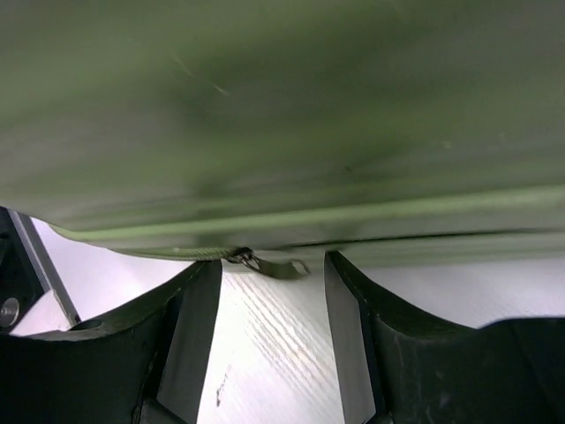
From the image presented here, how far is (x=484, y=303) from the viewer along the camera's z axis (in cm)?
20.4

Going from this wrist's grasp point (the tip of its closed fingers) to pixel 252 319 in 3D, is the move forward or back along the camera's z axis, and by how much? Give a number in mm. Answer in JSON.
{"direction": "forward", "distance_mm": 110}

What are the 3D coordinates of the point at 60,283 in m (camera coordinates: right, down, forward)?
(-0.230, 0.071, 0.355)

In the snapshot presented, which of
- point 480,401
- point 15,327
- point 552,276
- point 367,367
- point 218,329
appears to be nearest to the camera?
point 480,401

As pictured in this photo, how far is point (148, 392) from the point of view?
71 mm

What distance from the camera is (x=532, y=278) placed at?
0.20m

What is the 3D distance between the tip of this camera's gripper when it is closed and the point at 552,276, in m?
0.16

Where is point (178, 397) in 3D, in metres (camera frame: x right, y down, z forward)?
(-0.027, 0.047, 0.090)

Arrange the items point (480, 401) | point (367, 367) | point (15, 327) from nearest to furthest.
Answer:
point (480, 401)
point (367, 367)
point (15, 327)

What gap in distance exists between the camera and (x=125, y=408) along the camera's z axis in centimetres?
6.6

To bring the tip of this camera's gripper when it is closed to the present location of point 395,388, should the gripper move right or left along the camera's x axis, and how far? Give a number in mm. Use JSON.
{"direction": "right", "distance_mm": 24}

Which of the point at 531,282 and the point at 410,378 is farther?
the point at 531,282

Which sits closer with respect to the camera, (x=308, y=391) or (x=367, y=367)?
(x=367, y=367)

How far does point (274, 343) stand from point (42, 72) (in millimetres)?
223

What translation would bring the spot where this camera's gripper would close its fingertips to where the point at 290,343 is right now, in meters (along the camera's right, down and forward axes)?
(0.009, 0.070, 0.093)

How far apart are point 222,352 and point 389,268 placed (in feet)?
0.45

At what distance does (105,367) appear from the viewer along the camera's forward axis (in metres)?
0.05

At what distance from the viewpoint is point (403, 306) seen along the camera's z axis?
0.09m

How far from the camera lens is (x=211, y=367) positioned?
0.853 feet

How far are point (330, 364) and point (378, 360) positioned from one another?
0.582 feet

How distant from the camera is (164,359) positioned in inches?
3.12

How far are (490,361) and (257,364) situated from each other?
0.23 m

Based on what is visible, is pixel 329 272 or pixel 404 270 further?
pixel 404 270

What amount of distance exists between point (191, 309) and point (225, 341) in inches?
6.92

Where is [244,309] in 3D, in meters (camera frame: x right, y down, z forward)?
(-0.030, 0.072, 0.265)

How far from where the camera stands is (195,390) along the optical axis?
0.343 ft
